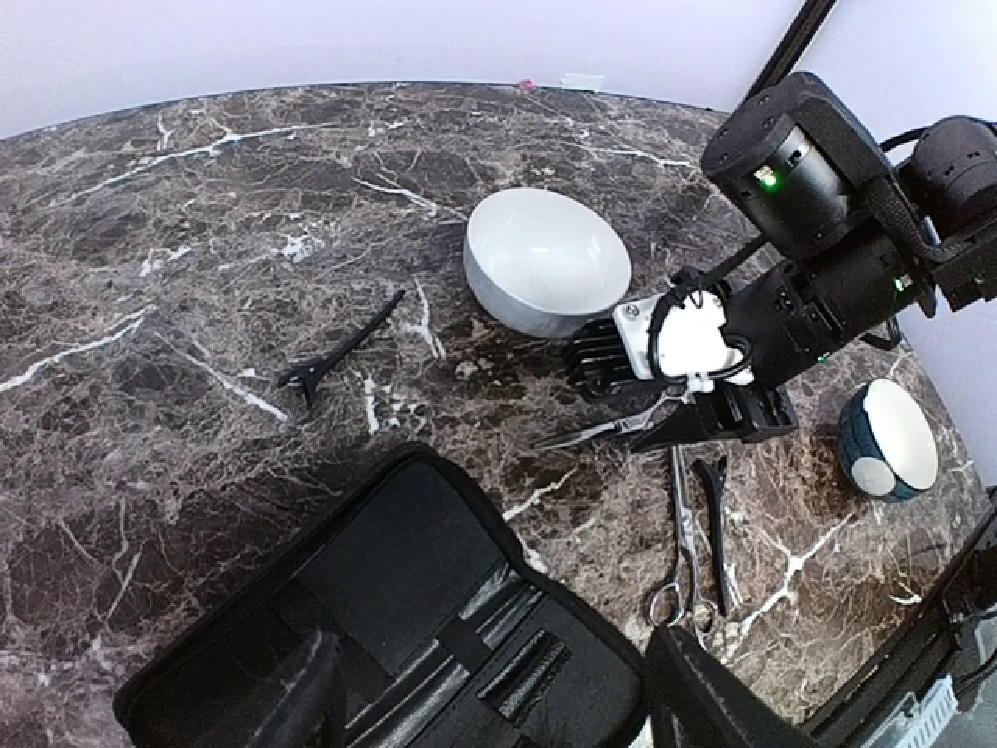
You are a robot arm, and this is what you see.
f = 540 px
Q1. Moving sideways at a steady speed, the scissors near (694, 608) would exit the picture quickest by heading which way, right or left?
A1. right

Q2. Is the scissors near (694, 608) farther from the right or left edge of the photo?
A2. left

